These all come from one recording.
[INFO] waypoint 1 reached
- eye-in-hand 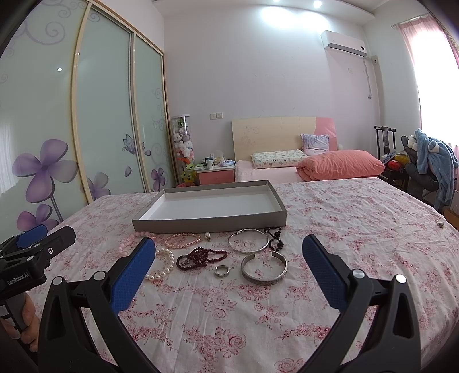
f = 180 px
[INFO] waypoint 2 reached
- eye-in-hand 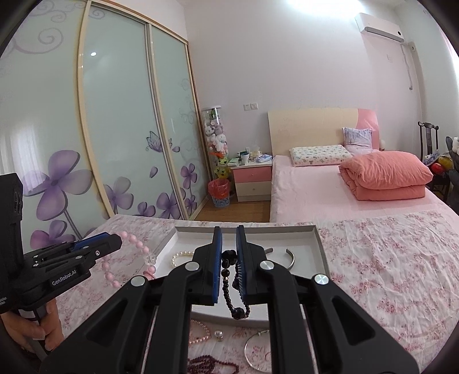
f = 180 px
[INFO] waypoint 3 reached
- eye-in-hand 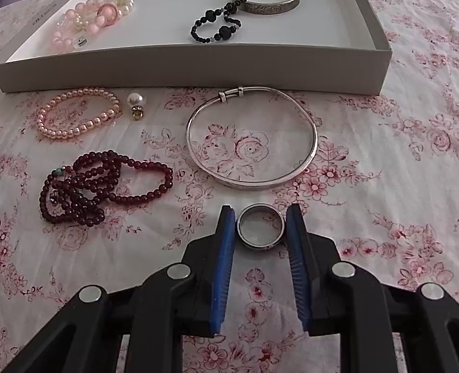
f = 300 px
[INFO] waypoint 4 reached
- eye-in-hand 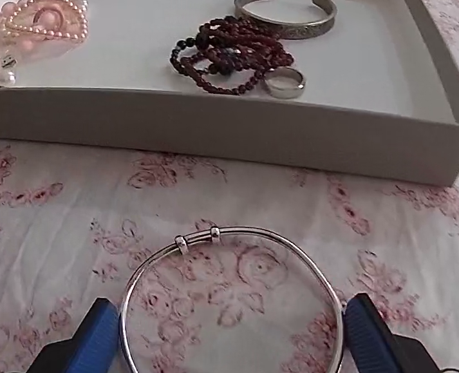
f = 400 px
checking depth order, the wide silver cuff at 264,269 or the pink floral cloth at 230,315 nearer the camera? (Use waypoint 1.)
Should be the pink floral cloth.
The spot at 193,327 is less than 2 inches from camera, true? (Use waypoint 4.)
no
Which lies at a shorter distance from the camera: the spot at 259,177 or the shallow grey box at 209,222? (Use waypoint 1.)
The shallow grey box at 209,222 is nearer.
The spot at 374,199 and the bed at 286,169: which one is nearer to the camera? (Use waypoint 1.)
It's the spot at 374,199.
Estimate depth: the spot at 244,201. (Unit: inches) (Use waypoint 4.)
5.9 inches.
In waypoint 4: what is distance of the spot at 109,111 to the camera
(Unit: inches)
It's 5.9 inches away.
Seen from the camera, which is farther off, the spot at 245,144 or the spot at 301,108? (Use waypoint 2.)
The spot at 245,144 is deeper.
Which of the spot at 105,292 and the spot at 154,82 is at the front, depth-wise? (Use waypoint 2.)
The spot at 105,292, I think.
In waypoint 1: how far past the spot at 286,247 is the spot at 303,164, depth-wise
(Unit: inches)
47.3 inches, approximately.
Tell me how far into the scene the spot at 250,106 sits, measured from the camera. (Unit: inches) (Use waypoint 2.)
The camera is 80.3 inches from the spot at 250,106.
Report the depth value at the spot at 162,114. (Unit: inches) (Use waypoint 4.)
I'd say 5.8 inches.
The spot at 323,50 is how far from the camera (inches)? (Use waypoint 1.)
The spot at 323,50 sits about 72.1 inches away.
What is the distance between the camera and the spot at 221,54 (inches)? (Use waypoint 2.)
I'd estimate 72.5 inches.
